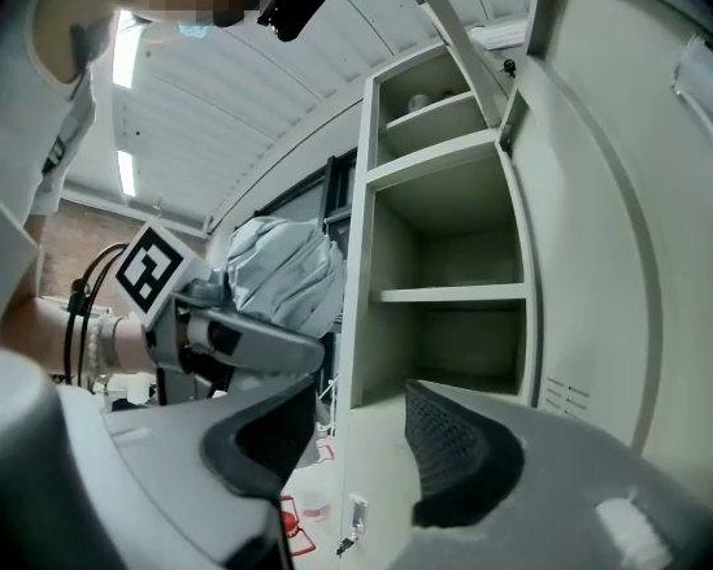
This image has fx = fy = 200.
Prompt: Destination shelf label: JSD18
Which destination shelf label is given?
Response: The destination shelf label is JSD18.

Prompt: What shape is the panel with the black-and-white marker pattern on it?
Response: The panel is square.

Prompt: which one is more distant pixel (194,239) or pixel (270,364)
Reply in plain English.
Response: Pixel (194,239) is more distant.

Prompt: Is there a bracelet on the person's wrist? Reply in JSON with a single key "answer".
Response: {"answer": "yes"}

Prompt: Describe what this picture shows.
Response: A wide-angle view from a gripper shows an open pale metal cabinet with shelves, while a person on the left holds another gripper with grey fabric beside it.

